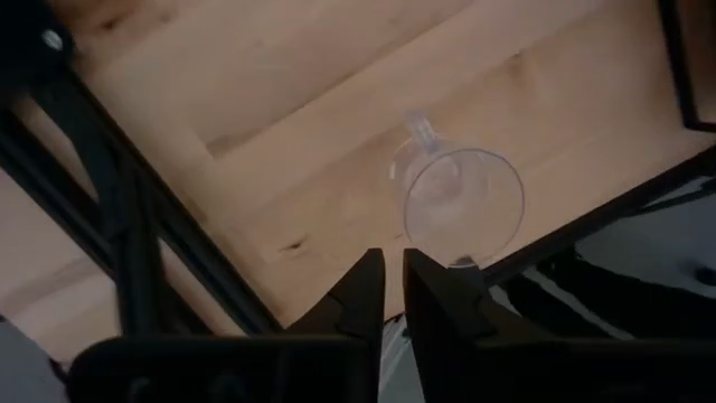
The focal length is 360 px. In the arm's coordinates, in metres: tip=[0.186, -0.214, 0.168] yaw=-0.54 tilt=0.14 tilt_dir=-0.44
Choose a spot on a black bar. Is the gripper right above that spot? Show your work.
Black bar: pixel (63, 95)
Spot straight below the gripper: (340, 151)
Offset right in the picture ≈ -0.187 m
Offset up in the picture ≈ 0.045 m
Picture right, in the arm's axes = (cos(yaw), sin(yaw)) = (cos(-0.54), sin(-0.54)) = (0.858, -0.514)
Picture up, in the arm's axes = (-sin(yaw), cos(yaw)) = (0.514, 0.858)
Move = offset right × picture right + offset up × picture up = -0.187 × (0.858, -0.514) + 0.045 × (0.514, 0.858) = (-0.137, 0.135) m
Target = tip + move = (0.186, -0.214) + (-0.137, 0.135) = (0.049, -0.079) m
Distance to move = √((-0.137)² + 0.135²) = 0.192 m
Lined up (within 0.02 m)? 0.192 ≥ 0.02, so no
